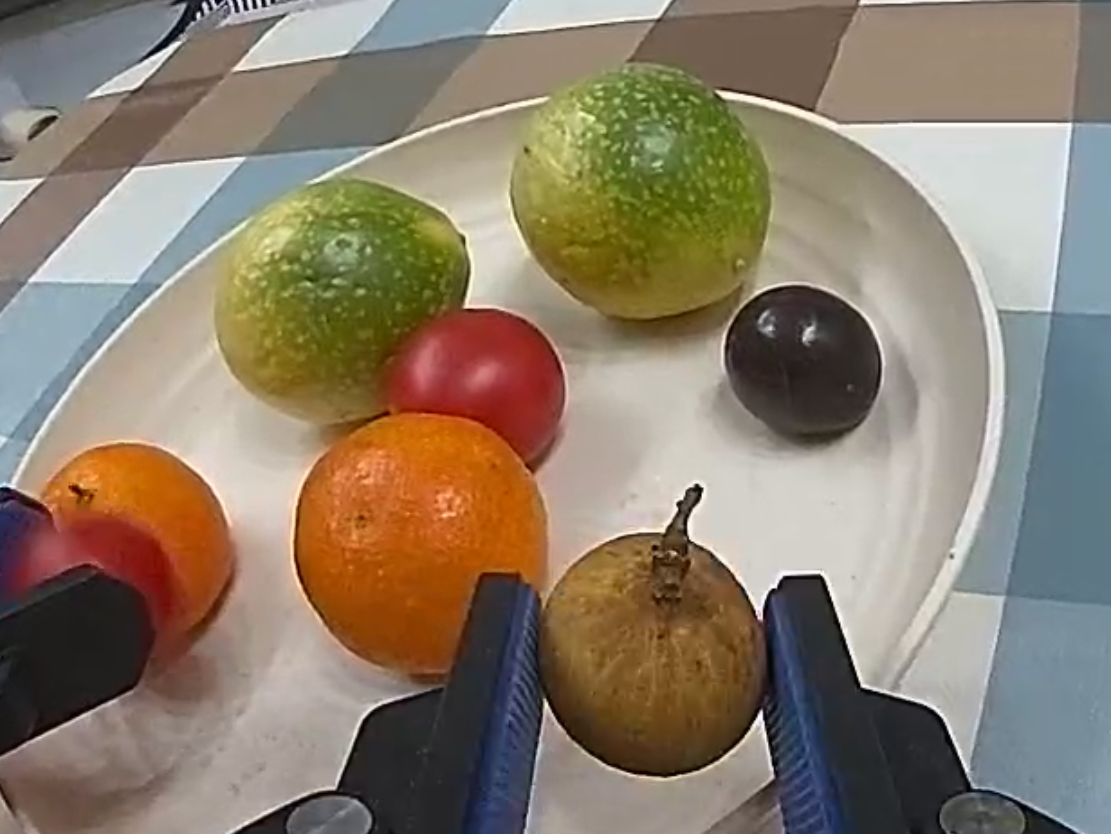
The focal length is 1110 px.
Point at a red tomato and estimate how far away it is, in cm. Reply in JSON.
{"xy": [469, 361], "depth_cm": 20.3}
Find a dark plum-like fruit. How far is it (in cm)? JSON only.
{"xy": [799, 354], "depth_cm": 19.4}
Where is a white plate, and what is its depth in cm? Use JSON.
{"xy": [249, 721], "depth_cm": 19.1}
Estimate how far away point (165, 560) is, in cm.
19.5
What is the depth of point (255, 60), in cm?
47.0
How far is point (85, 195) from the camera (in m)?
0.416
